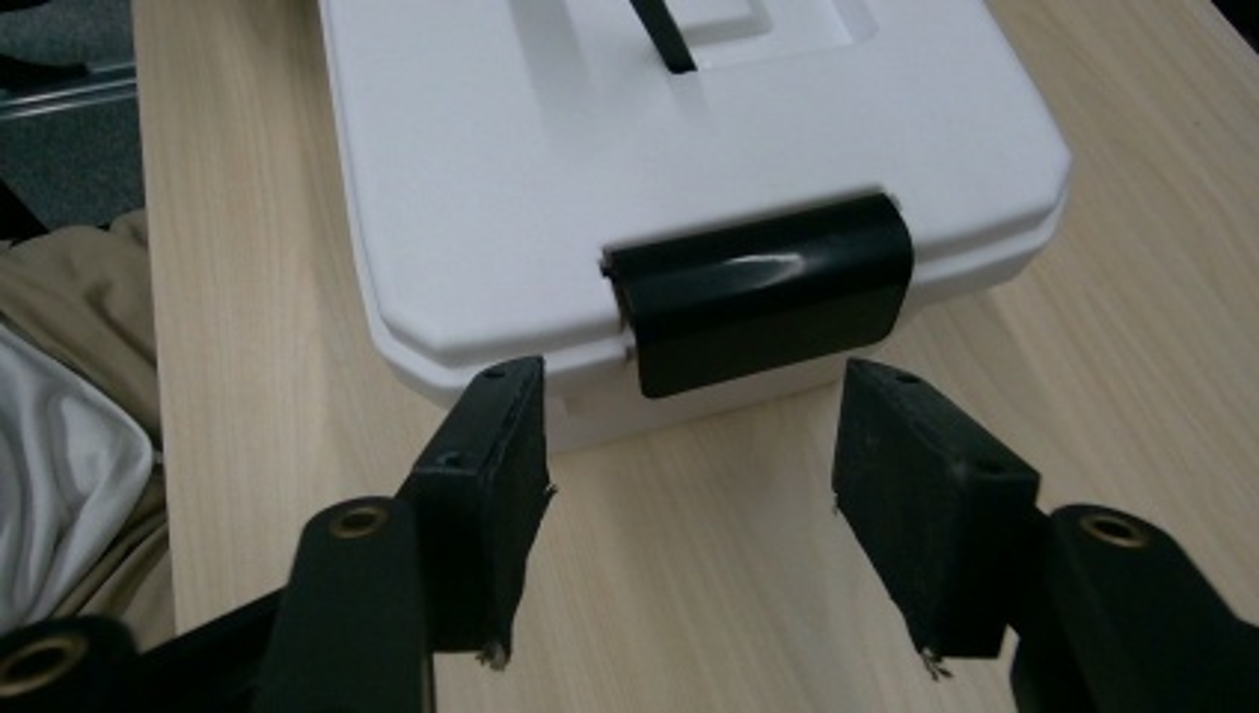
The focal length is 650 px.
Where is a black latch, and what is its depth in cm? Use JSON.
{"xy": [770, 292], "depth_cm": 14.4}
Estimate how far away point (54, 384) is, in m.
0.36
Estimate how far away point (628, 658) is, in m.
0.25
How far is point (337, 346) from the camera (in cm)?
28.8
